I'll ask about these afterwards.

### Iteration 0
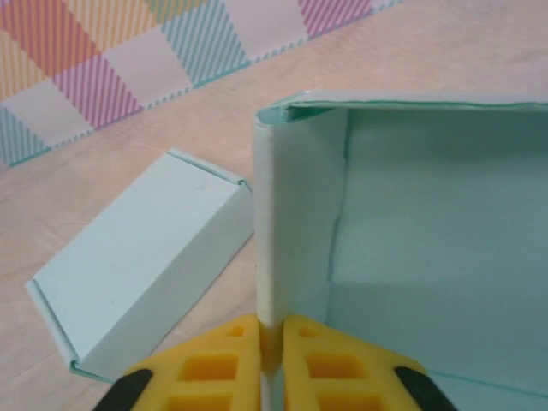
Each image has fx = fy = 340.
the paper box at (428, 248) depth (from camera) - 11.7 centimeters
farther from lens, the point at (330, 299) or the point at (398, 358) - the point at (330, 299)

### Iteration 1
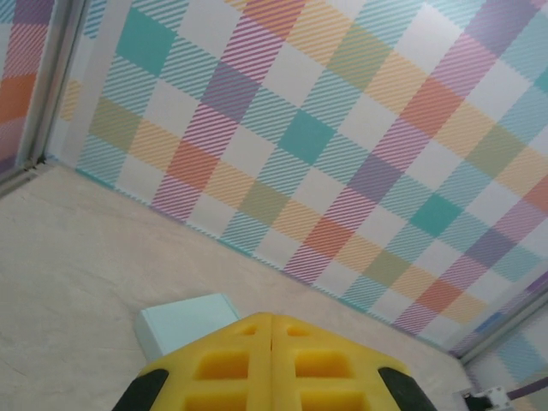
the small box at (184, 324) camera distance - 48.8 centimeters
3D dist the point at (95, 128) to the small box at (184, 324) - 44.7 centimeters
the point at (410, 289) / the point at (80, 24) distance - 91.9 centimeters
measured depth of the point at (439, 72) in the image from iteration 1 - 62.4 centimeters
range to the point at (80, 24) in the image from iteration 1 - 58.2 centimeters

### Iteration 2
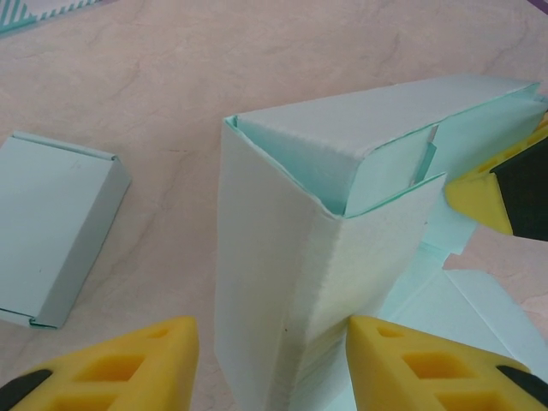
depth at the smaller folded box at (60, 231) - 27.4 centimeters

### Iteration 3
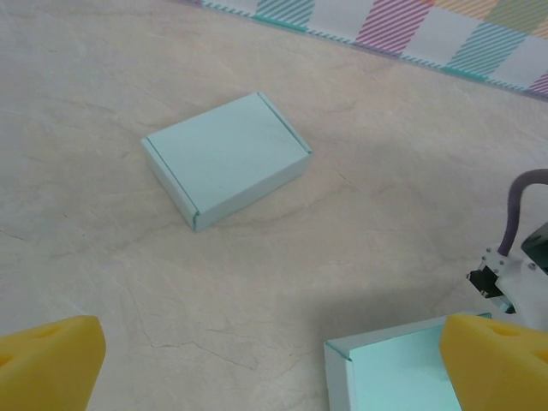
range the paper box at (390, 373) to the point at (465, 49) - 55.5 centimeters
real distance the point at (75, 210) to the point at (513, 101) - 69.6 centimeters
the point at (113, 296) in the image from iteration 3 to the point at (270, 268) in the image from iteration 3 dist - 15.1 centimeters
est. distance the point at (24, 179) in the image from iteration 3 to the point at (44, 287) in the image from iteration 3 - 11.6 centimeters
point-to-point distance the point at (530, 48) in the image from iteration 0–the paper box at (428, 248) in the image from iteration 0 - 26.3 centimeters
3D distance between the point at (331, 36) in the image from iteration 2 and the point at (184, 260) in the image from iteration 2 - 35.5 centimeters
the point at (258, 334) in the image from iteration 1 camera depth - 7.8 centimeters
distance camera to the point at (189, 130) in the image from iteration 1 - 68.1 centimeters
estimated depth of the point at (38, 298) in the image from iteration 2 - 25.2 centimeters
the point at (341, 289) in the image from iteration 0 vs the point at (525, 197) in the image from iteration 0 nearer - the point at (525, 197) in the image from iteration 0
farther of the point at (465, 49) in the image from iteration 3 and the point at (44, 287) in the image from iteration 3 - the point at (465, 49) in the image from iteration 3
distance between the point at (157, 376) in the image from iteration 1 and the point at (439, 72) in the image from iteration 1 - 71.5 centimeters
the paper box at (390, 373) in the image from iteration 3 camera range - 27.6 centimeters
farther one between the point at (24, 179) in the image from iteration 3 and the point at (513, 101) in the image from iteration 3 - the point at (513, 101) in the image from iteration 3
